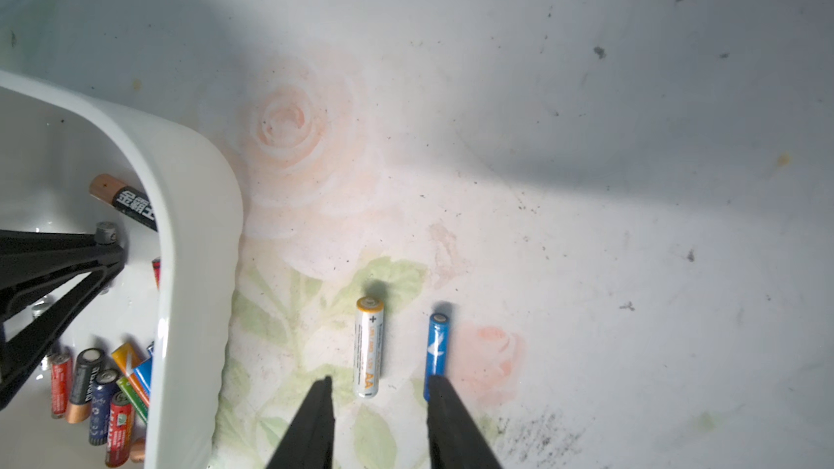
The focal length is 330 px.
Prompt: Does the blue battery at <107, 379> lie on the left-hand or right-hand side of the gripper?
Response: left

Prompt: Does the red battery at <60, 362> lie on the left-hand or right-hand side of the gripper?
Response: left

Prompt: How far must the jaws travel forward to reach the level of the white-and-orange AA battery at <369, 322>? Answer in cm. Digits only.
Response: 6.2

Prompt: What is the projected distance from the fingertips to the red battery at <60, 362> along the approach direction? Answer in cm. Digits only.
Response: 9.0

Prompt: Compute the distance along the gripper's forward axis from the finger tips to the blue battery at <107, 379>. Answer in cm. Digits only.
Response: 8.1

